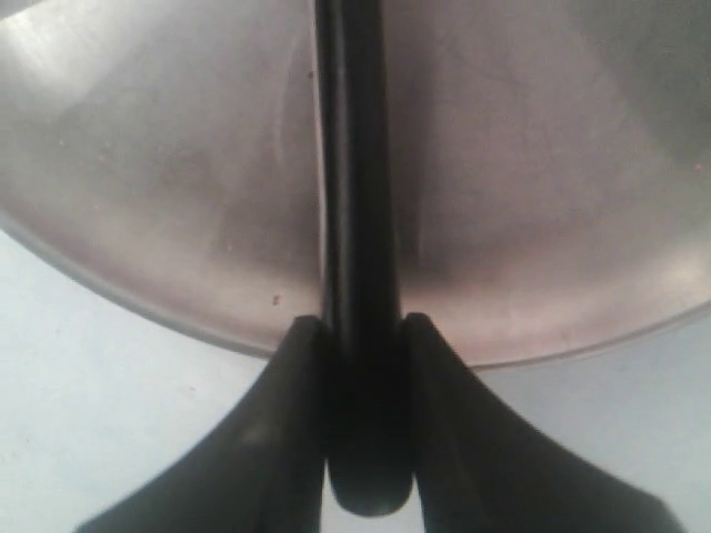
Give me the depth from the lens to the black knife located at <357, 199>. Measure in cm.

11.7

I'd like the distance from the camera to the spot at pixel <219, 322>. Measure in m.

0.139

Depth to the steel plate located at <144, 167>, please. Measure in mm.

132

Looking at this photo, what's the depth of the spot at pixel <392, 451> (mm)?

72

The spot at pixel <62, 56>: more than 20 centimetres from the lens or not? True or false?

False.

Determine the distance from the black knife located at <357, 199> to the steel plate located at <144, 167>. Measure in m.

0.054

